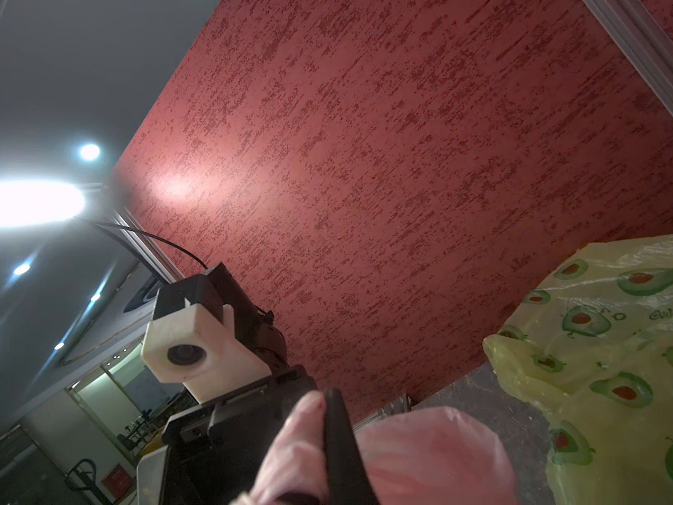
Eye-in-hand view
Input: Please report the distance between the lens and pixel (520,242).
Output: 24.4 in
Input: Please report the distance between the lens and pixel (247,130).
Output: 25.2 in
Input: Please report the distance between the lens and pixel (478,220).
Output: 24.5 in
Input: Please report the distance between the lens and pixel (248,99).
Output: 24.6 in
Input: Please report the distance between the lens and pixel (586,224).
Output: 23.5 in
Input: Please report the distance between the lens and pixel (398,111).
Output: 23.3 in
